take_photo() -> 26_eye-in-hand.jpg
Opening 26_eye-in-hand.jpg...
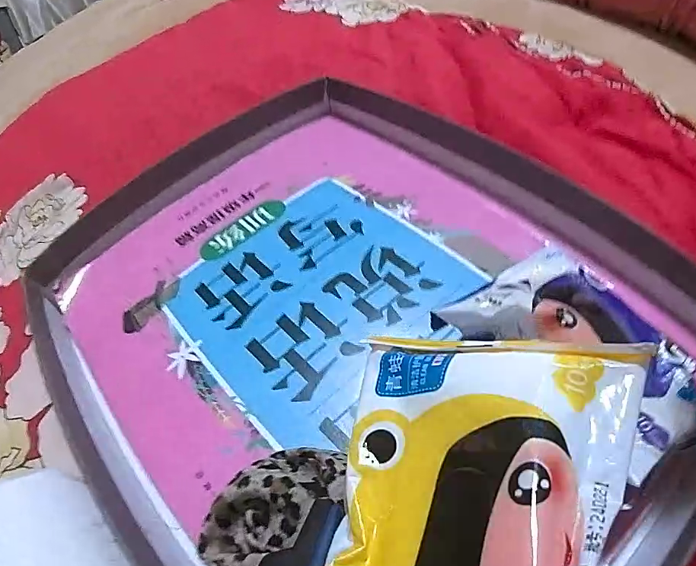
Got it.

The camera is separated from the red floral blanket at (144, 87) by 434 mm.
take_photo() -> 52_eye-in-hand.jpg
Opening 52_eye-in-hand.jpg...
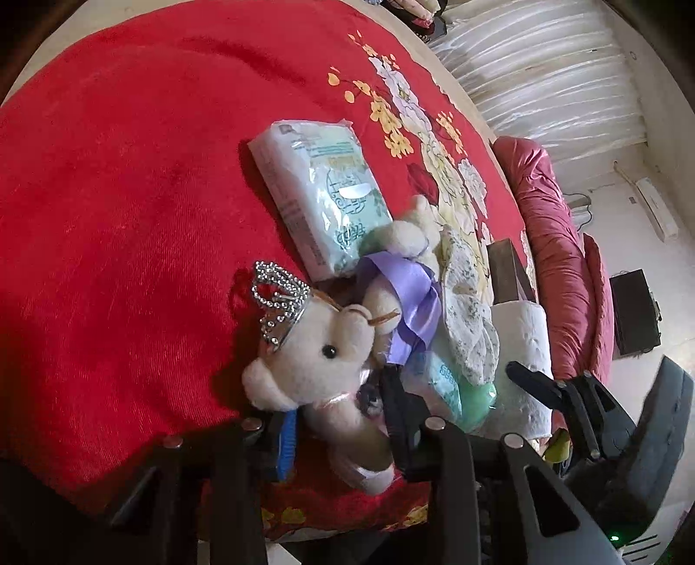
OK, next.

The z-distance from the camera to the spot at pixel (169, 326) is 73 mm.
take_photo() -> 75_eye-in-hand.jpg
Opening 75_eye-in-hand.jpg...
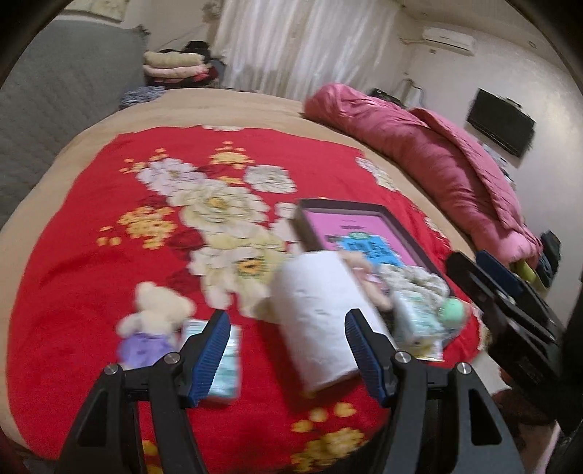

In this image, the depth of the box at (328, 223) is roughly 389 mm.
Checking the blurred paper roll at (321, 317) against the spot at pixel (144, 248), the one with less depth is the blurred paper roll at (321, 317).
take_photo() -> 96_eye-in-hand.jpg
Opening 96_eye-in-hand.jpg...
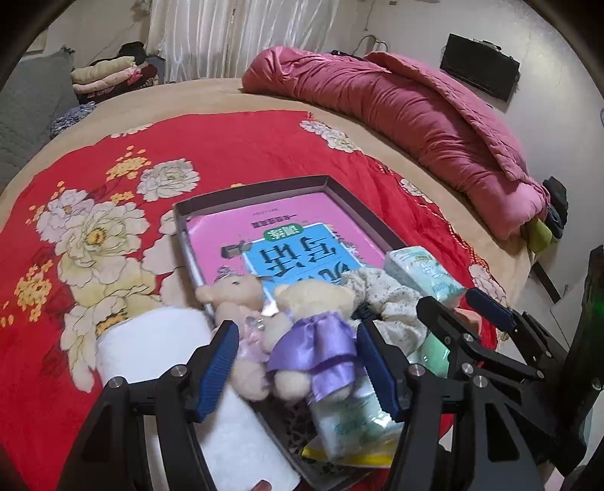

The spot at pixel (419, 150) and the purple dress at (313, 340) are 678 mm apart.
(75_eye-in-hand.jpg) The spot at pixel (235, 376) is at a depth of 171 mm.
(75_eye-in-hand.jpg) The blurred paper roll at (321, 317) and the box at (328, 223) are 238 mm apart.
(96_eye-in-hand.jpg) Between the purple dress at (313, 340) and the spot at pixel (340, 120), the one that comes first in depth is the purple dress at (313, 340).
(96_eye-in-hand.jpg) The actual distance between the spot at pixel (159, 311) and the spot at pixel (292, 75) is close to 1026 mm.
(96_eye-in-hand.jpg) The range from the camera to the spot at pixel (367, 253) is 278 mm.
